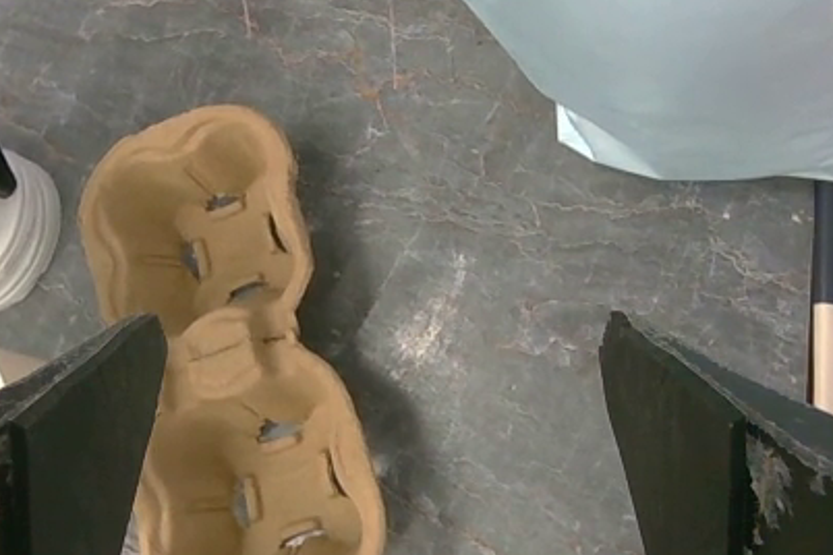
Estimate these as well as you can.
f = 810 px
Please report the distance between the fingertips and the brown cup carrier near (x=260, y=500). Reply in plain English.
22.8 cm, roughly.
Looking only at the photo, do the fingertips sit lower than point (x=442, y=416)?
No.
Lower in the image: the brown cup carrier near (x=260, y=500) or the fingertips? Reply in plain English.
In the image, the brown cup carrier near (x=260, y=500) appears lower than the fingertips.
